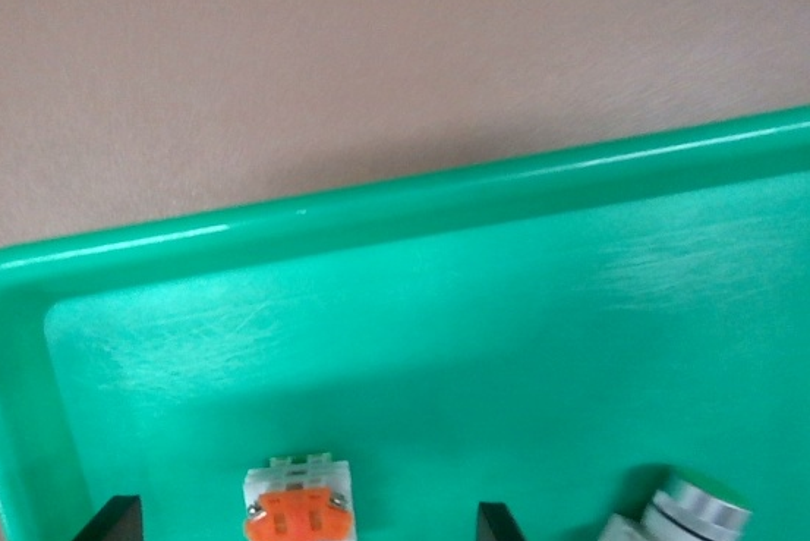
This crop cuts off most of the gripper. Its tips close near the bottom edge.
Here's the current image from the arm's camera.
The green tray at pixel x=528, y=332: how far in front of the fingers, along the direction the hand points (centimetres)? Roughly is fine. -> 5 centimetres
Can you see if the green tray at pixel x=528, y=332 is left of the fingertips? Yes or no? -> no
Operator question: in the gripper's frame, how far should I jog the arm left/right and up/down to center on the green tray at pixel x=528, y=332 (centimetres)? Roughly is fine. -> 8 centimetres right, then 5 centimetres up
